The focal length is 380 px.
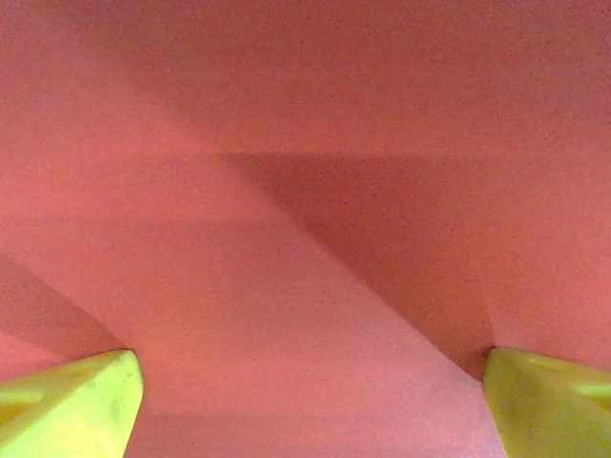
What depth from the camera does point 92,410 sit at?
0.246ft

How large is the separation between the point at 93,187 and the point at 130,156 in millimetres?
11

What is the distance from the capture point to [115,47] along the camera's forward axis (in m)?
0.066

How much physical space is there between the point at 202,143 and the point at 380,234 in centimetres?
4.0

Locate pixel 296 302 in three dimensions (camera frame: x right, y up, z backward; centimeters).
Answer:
(-0.2, -1.7, -8.7)

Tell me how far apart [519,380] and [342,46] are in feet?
0.253

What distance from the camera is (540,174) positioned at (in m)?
0.074

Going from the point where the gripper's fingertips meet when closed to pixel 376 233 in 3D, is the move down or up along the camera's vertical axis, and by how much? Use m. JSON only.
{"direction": "up", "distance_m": 0.034}

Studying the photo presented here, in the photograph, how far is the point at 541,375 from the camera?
0.243 feet

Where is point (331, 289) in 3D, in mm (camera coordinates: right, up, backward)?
(6, -14, -85)

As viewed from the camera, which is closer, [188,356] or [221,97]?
[221,97]

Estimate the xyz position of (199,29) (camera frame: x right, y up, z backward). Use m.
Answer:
(-0.019, 0.035, -0.065)

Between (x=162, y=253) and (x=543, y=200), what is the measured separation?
81 mm

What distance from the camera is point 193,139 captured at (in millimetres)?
72

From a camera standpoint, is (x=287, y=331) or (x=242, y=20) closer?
(x=242, y=20)

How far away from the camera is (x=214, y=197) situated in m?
0.077

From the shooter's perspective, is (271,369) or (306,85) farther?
(271,369)

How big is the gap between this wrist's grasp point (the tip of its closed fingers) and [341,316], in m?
0.017

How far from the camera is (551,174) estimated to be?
2.90 inches

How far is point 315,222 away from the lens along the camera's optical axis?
0.259 ft

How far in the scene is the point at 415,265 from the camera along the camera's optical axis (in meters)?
0.082

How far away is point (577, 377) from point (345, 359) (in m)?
0.048

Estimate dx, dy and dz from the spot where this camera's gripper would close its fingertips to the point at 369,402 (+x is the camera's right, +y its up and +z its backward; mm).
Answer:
(15, -10, -3)

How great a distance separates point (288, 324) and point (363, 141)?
0.150ft

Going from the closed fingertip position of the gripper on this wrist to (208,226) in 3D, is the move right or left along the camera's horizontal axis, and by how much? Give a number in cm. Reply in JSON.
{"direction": "left", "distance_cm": 2.2}
